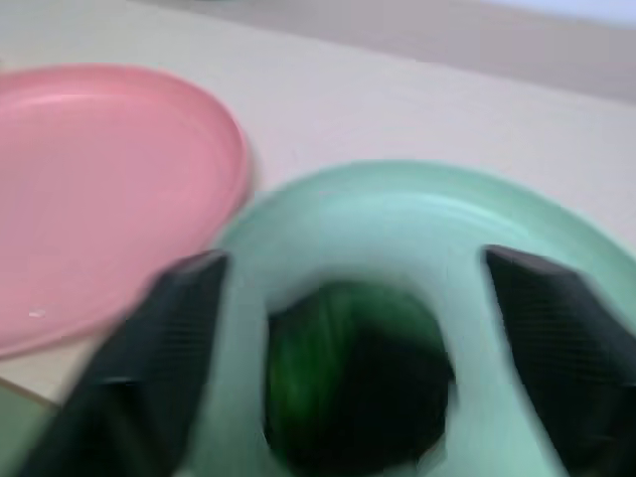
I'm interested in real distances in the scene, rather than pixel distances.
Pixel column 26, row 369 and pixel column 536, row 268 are 16.1 centimeters apart.
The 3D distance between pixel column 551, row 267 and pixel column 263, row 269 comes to 10.7 centimeters.
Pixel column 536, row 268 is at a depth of 8.0 centimeters.
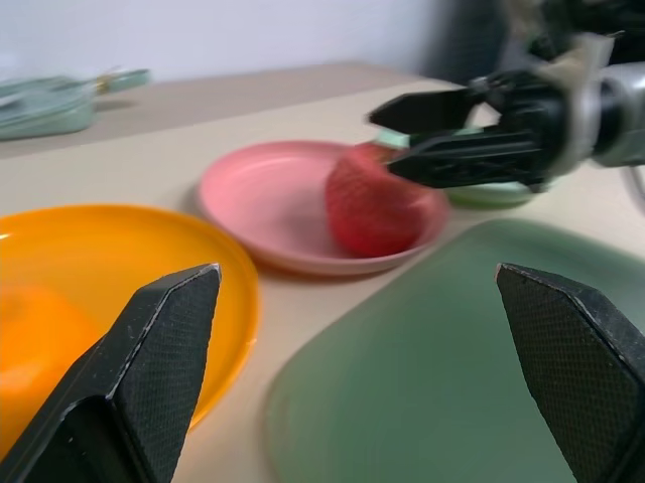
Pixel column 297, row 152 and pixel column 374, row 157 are 14.6 centimeters apart.
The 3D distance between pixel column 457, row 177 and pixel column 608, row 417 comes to 15.8 centimeters.
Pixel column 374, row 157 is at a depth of 25.7 centimeters.
